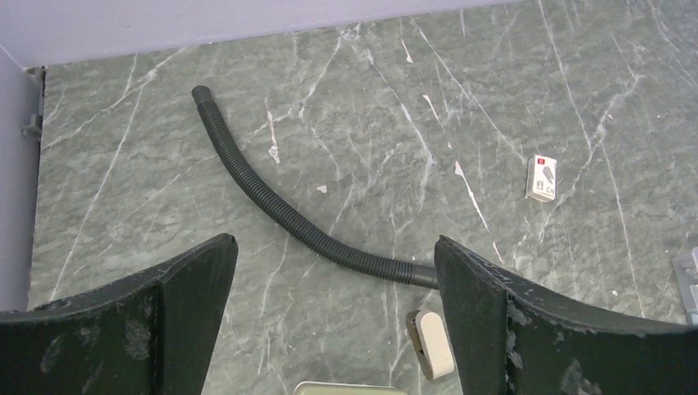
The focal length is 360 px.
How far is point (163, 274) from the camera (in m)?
0.10
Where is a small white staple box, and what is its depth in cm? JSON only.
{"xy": [542, 184], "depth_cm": 44.0}
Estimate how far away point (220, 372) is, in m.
0.35
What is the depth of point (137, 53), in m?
0.51
